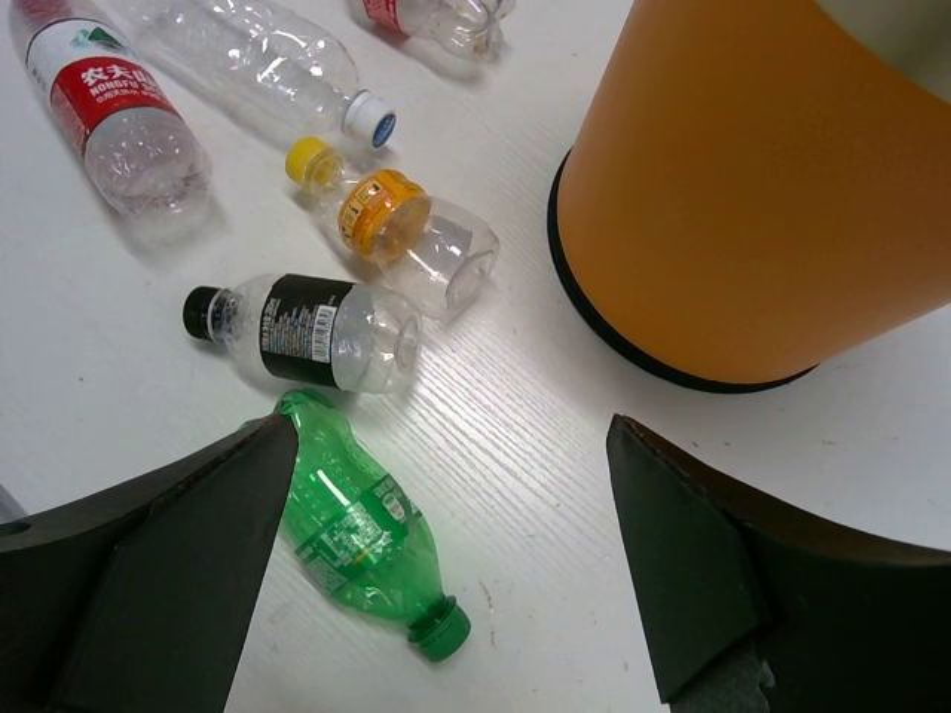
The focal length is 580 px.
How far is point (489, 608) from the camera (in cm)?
33.2
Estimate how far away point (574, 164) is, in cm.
36.0
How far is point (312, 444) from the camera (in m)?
0.295
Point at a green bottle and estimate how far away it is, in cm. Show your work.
Position in the image: (361, 538)
Opposite edges: (308, 572), (404, 495)
Span in pixels = sqrt((404 - 308)**2 + (572 - 495)**2) = 123 px
Physical span ~ 6.2 cm
Distance = focal length * physical span / span in pixels = 580 * 6.2 / 123 = 29.2 cm
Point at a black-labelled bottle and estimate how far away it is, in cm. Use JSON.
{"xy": [315, 330], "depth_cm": 30.3}
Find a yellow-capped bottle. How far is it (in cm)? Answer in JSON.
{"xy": [434, 251], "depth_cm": 33.5}
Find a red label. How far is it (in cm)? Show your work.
Position in the image: (94, 88)
Opposite edges: (56, 116), (152, 76)
Span in pixels = sqrt((152 - 56)**2 + (116 - 76)**2) = 104 px
Physical span ~ 5.9 cm
Distance = focal length * physical span / span in pixels = 580 * 5.9 / 104 = 32.9 cm
